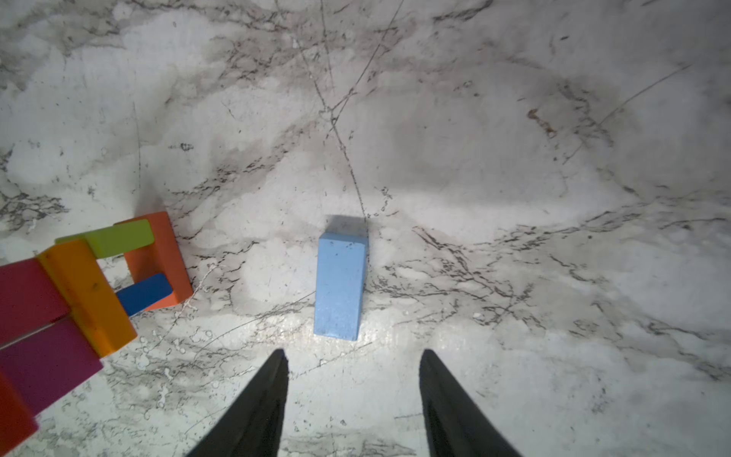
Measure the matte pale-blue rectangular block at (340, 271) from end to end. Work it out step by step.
Physical size ≈ 6.2 cm
Opposite edges: (335, 337), (343, 235)
Size in pixels = √((343 − 335)² + (337 − 235)²) = 102 px
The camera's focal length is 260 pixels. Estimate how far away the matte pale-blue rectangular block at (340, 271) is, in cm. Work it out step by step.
Depth = focal length × physical size / size in pixels = 260 × 6.2 / 102 = 15.8 cm
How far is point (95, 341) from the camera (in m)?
0.130
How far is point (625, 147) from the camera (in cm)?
13.5
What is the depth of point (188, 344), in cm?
19.6
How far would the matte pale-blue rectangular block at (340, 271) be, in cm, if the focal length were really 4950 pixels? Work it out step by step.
Depth = focal length × physical size / size in pixels = 4950 × 6.2 / 102 = 300.9 cm
